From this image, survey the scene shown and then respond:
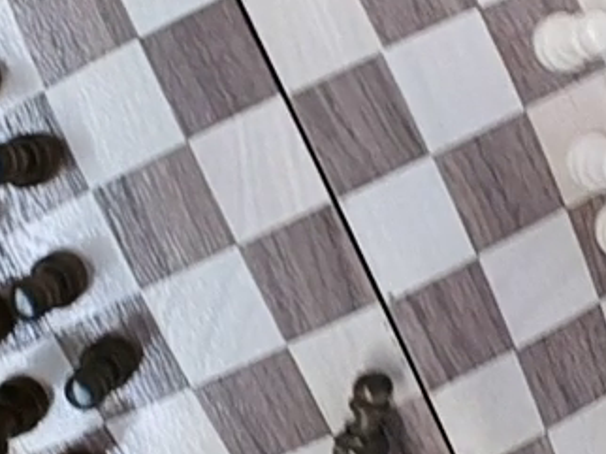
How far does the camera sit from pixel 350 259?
0.558ft

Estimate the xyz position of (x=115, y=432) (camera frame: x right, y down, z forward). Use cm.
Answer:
(-5.5, 6.0, 17.6)

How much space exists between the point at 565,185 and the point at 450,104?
1.60 inches

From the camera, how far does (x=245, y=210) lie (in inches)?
6.61

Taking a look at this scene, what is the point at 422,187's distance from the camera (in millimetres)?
168

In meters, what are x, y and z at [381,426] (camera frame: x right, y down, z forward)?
(0.021, 0.054, 0.167)

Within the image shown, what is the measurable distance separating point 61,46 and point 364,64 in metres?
0.08

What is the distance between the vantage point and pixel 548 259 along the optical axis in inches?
6.78

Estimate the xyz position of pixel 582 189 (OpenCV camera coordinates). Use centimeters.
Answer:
(7.8, -1.0, 16.8)

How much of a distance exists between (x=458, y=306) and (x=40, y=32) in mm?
138

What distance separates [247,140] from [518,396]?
0.352 feet

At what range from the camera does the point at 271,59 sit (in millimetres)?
163

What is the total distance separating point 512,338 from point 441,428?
0.03m

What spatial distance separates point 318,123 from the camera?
16.5 cm

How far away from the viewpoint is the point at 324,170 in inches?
6.56

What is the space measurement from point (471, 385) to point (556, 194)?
0.06m

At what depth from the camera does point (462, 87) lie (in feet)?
0.54

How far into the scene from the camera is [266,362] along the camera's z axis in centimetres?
17.4
